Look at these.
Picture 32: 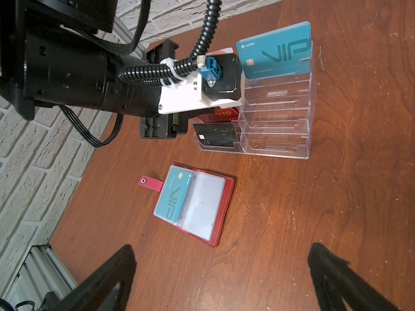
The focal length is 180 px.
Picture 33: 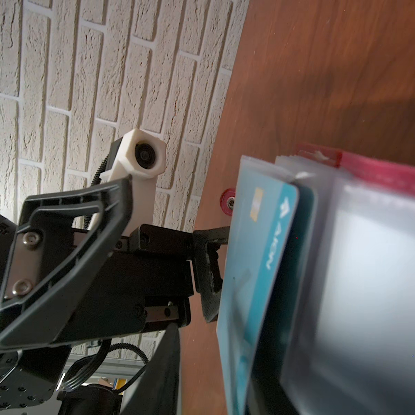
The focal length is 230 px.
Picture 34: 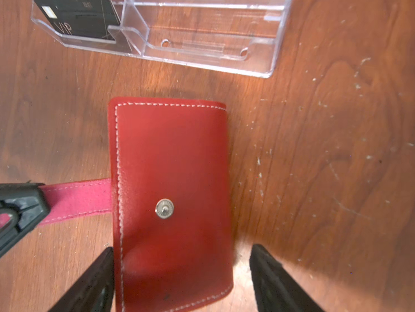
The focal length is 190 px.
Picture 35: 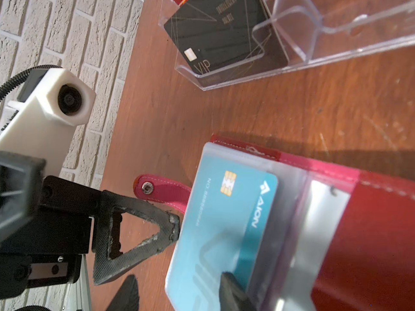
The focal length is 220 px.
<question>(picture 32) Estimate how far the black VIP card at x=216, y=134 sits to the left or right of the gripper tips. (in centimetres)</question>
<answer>That's 0.4 cm left.</answer>
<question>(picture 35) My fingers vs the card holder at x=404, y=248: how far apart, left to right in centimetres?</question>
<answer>6.5 cm right.</answer>
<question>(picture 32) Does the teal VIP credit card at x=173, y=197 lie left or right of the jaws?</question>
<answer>That's left.</answer>
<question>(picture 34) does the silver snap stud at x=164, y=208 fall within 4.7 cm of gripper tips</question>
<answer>Yep</answer>
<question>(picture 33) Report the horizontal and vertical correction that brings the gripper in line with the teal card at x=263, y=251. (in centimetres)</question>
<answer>Roughly 1.8 cm right and 4.2 cm up.</answer>
